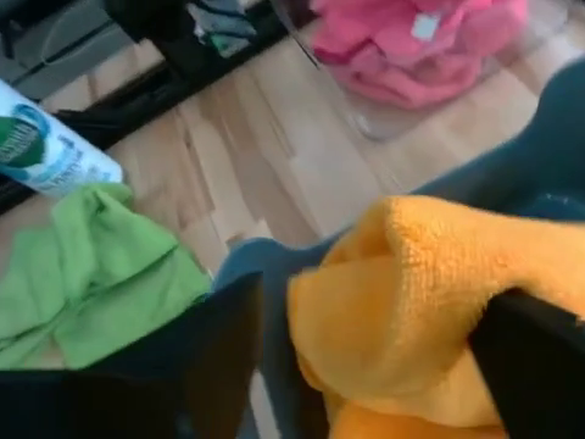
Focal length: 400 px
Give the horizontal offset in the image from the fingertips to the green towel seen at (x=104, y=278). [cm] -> left 22
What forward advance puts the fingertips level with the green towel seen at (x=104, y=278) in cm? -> 23
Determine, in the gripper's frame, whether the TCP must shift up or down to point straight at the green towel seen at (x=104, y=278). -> down
